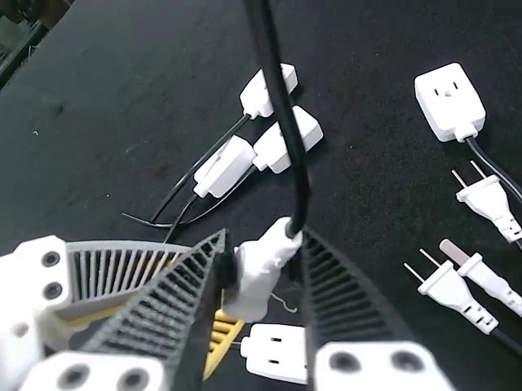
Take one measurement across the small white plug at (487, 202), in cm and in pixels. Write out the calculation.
Physical size ≈ 1.9 cm
Edge pixels: (479, 213), (501, 187)
Size in pixels = sqrt((501 - 479)^2 + (213 - 187)^2) = 34 px
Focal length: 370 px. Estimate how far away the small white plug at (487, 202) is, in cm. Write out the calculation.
Depth = focal length * physical size / size in pixels = 370 * 1.9 / 34 = 20.7 cm
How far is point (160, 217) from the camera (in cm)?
31.6
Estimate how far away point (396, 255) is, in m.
0.226
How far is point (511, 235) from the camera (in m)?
0.203
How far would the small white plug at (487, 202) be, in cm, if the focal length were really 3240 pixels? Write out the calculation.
Depth = focal length * physical size / size in pixels = 3240 * 1.9 / 34 = 181.1 cm
